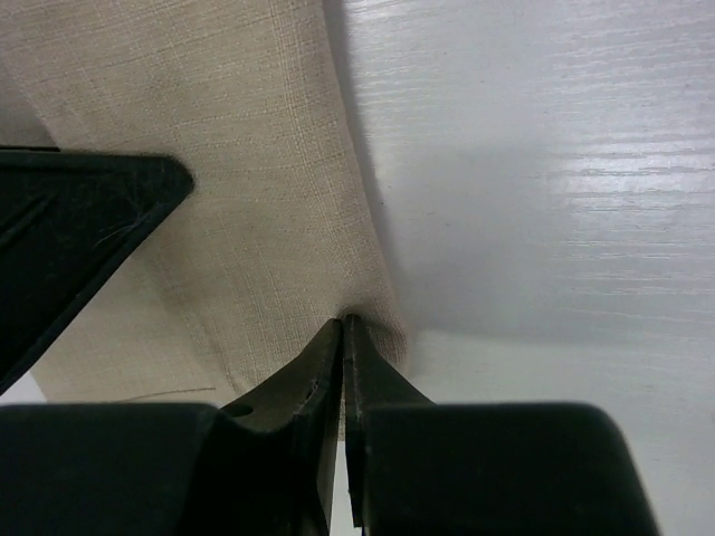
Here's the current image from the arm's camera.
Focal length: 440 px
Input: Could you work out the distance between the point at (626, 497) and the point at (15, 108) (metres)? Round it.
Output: 0.19 metres
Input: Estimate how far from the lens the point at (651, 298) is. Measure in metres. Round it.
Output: 0.13 metres
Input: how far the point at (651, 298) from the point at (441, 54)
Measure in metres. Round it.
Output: 0.09 metres
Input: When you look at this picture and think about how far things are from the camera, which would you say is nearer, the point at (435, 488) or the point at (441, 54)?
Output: The point at (435, 488)
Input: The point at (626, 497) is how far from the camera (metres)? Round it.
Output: 0.03 metres
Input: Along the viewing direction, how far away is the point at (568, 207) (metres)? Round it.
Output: 0.12 metres
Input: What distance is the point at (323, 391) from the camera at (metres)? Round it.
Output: 0.09 metres
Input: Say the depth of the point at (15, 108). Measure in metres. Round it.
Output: 0.15 metres
